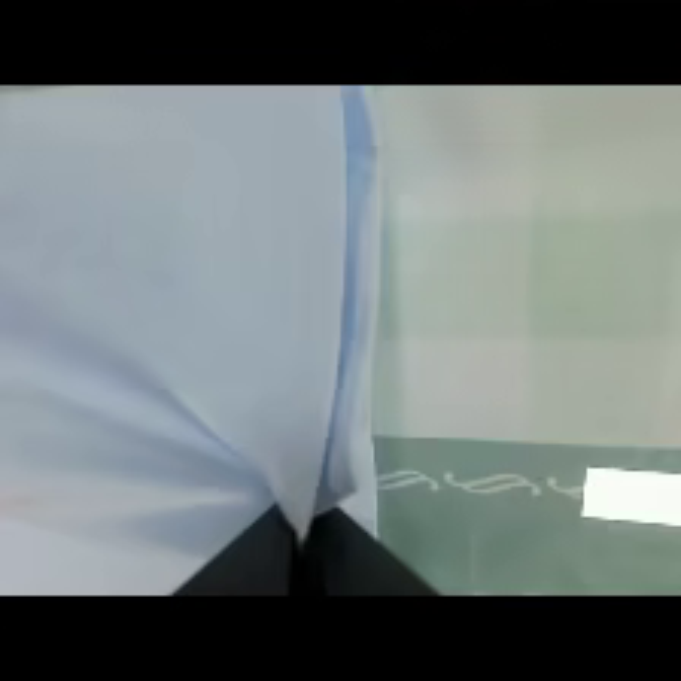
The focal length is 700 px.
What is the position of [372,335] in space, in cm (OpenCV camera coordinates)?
(2.6, -1.5, 23.6)

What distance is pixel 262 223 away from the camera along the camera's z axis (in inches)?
8.97

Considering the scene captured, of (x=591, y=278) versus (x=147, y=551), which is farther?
(x=147, y=551)

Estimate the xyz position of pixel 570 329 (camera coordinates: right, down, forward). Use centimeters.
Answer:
(8.5, -1.5, 21.7)

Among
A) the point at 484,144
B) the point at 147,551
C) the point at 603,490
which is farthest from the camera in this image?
the point at 147,551

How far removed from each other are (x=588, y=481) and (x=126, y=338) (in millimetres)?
170

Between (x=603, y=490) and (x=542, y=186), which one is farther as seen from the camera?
(x=603, y=490)

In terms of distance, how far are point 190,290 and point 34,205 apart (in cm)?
6.2

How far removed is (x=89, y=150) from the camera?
0.231 meters

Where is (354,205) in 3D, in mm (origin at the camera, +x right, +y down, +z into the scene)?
(18, -54, 217)

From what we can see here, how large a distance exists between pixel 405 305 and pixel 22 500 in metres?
0.178

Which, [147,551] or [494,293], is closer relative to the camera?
[494,293]

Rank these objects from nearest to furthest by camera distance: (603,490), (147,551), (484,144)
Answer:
(484,144), (603,490), (147,551)

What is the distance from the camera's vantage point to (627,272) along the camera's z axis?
20.4 cm

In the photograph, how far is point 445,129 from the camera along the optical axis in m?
0.200

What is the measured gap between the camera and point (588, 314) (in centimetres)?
21.3

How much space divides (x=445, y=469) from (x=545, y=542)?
0.151ft

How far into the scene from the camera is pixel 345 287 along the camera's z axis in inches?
9.07

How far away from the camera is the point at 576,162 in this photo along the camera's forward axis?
0.195 m

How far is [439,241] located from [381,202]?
0.022 meters

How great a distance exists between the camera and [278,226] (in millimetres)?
227

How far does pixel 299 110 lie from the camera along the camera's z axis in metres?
0.209
